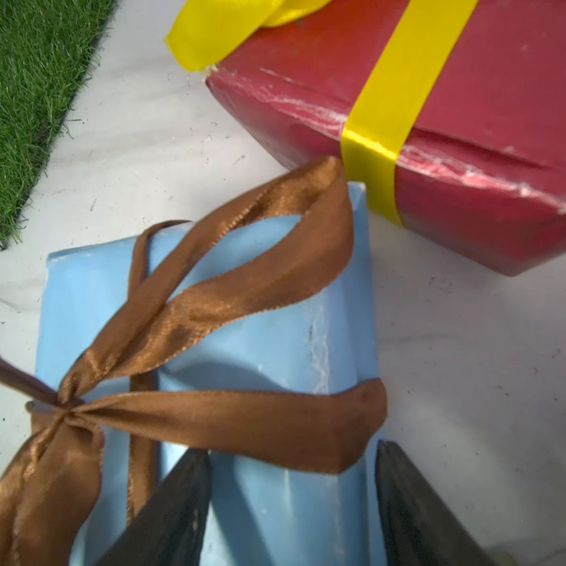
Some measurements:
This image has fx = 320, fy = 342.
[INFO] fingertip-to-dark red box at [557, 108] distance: 11.2 cm
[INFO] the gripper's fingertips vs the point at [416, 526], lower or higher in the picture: higher
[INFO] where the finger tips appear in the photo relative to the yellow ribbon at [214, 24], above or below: below
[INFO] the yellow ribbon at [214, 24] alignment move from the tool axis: 2.7 cm left, 11.1 cm up
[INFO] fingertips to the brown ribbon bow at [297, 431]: 1.8 cm
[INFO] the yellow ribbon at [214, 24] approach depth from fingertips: 7.0 cm
